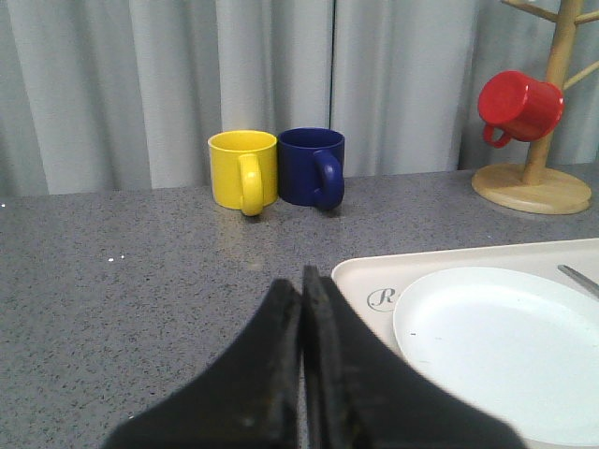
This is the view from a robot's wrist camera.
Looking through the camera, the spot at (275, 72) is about 0.635 m away.
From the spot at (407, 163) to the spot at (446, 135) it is 0.069 m.
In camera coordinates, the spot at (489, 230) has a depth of 0.537 m.
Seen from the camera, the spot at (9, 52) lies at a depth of 0.574 m.
